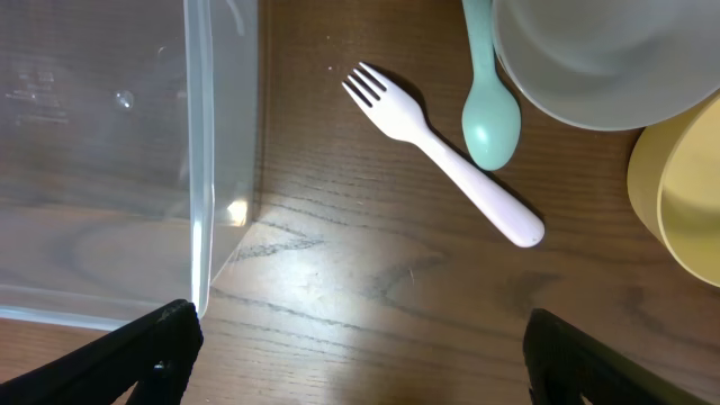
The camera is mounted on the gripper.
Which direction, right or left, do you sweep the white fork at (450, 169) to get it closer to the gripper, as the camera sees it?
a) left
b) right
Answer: a
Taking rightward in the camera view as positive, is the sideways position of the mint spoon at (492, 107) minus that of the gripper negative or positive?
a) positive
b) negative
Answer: a
